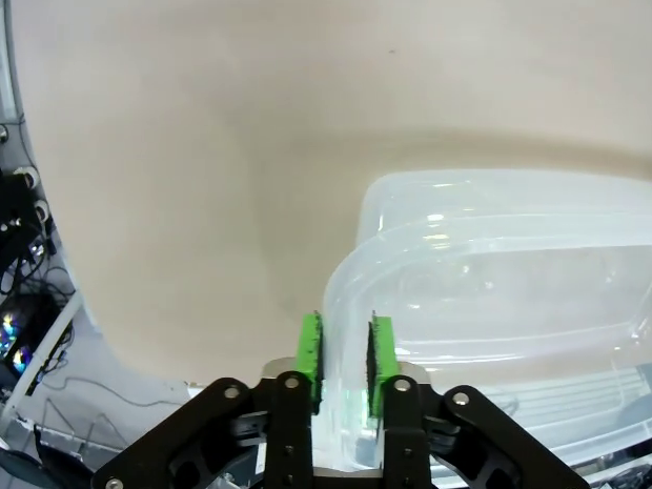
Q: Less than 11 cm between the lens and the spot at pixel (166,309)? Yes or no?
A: no
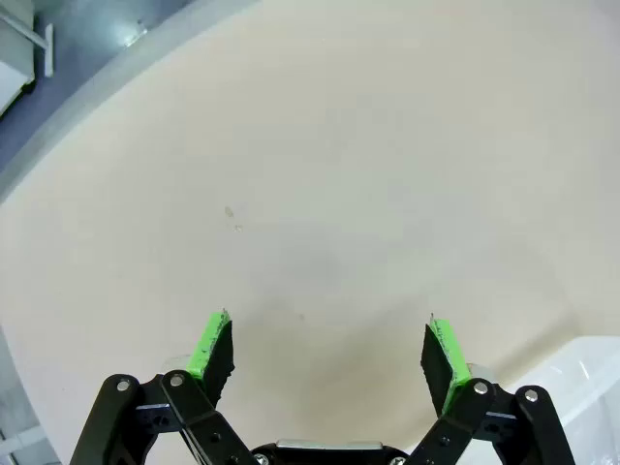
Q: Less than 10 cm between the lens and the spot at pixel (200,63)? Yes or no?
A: no
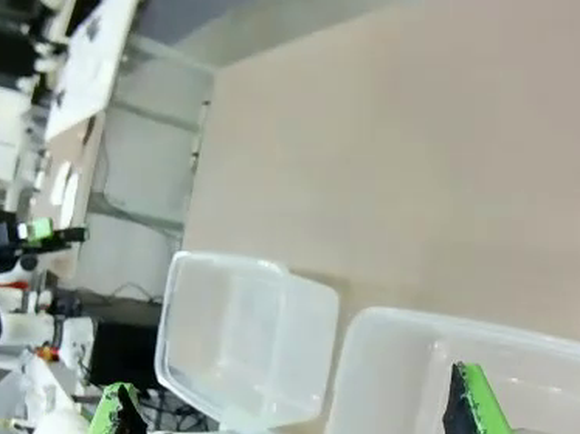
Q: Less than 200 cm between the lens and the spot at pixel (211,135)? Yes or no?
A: yes
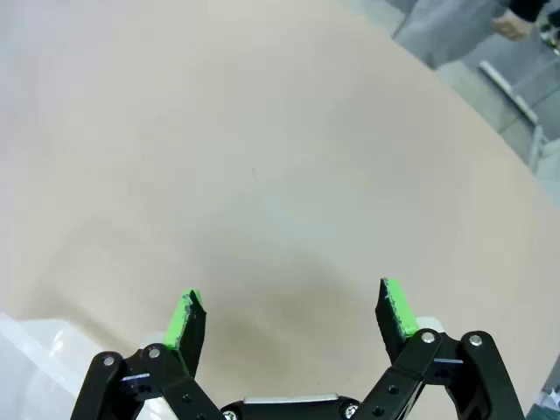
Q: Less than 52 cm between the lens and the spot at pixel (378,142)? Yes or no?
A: yes
